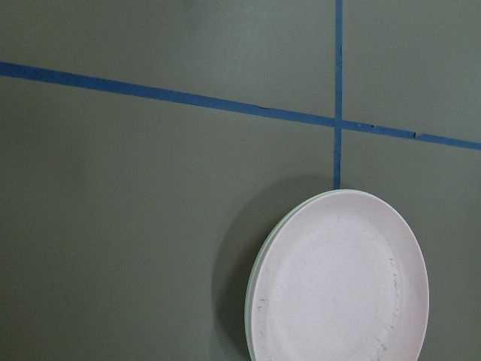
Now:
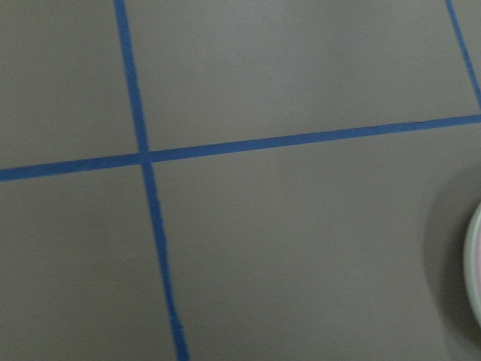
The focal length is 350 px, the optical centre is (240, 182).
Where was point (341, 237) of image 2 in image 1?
[114, 212]
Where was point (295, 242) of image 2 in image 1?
[47, 204]
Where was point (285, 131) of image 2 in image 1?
[77, 67]
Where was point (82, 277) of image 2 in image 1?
out of view
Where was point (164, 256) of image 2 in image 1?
out of view
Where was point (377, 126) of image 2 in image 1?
[204, 97]
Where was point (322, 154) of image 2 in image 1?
[119, 109]
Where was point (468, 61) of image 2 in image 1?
[339, 58]
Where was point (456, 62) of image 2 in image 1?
[325, 55]
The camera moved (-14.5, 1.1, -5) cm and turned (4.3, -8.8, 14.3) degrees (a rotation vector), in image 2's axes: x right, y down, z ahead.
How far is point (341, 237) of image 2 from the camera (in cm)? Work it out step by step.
Match in image 1: (114, 212)
Lens distortion: small
Corrected for the turn = (114, 212) rotated by (-4.3, 8.8, -14.3) degrees = (184, 260)
Disparity in x = 184 - 341 = -157 px
Pixels from centre = 184 - 240 = -56 px
Depth = (focal length * move right - pixels from centre * move ahead) / disparity = (350 * (-14.5) - (-56) * (-5)) / (-157) = (-5075 - 280) / (-157) = -5355 / (-157) = 34.1 cm
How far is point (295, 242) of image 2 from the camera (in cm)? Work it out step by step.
Match in image 1: (47, 204)
Lens distortion: small
Corrected for the turn = (47, 204) rotated by (-4.3, 8.8, -14.3) degrees = (123, 266)
Disparity in x = 123 - 295 = -172 px
Pixels from centre = 123 - 240 = -117 px
Depth = (focal length * move right - pixels from centre * move ahead) / disparity = (350 * (-14.5) - (-117) * (-5)) / (-172) = (-5075 - 585) / (-172) = -5660 / (-172) = 32.9 cm
